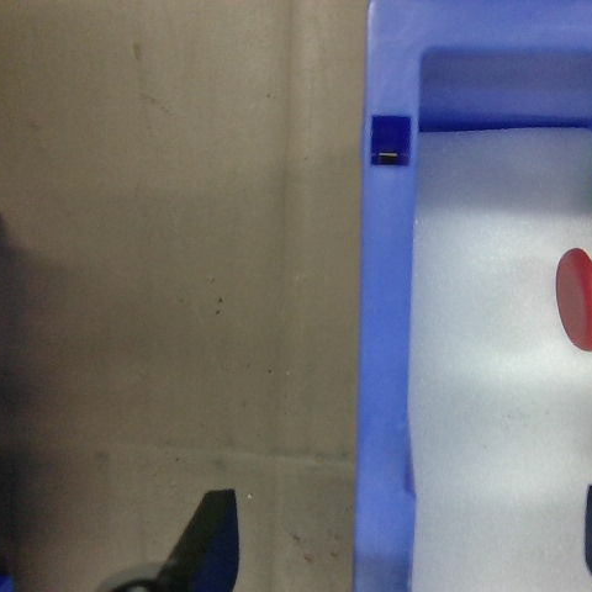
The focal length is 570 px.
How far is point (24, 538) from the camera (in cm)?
28.7
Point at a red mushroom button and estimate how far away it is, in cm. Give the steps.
Pixel: (591, 300)
Endpoints: (572, 250), (589, 350)
Size in the image = √((589 - 572)² + (350 - 250)²) = 101 px
Actual size ≈ 3.8 cm
Distance = focal length · actual size / size in the image = 570 · 3.8 / 101 = 21.4 cm
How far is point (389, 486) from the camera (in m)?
0.130
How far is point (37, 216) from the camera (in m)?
0.256
